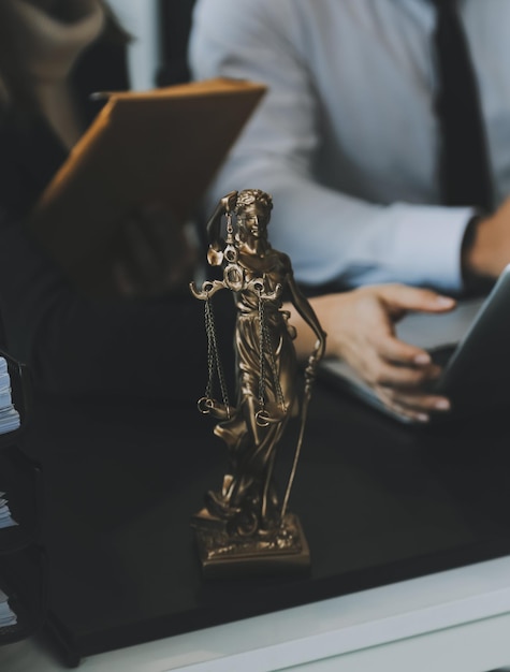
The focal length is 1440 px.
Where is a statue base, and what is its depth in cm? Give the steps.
Position in the image: (250, 548)
Opposite edges: (198, 545), (309, 552)
Size in pixels = √((309 − 198)² + (552 − 545)²) = 111 px
Actual size ≈ 8.6 cm
Distance from the camera = focal length × actual size ÷ size in pixels = 1440 × 8.6 ÷ 111 = 111.6 cm
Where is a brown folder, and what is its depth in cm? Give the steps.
Position in the image: (139, 169)
Opposite edges: (46, 248), (242, 81)
Size in pixels = √((242 − 46)² + (248 − 81)²) = 257 px
Actual size ≈ 28.1 cm
Distance from the camera = focal length × actual size ÷ size in pixels = 1440 × 28.1 ÷ 257 = 157.4 cm
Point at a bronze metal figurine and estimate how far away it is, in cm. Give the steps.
Position in the image: (259, 395)
Opposite edges: (252, 569), (256, 189)
Size in pixels = √((256 − 252)² + (569 − 189)²) = 380 px
Actual size ≈ 28.2 cm
Distance from the camera = focal length × actual size ÷ size in pixels = 1440 × 28.2 ÷ 380 = 106.9 cm
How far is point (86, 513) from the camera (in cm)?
119.5
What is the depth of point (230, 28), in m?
2.059
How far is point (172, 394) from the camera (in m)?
1.393
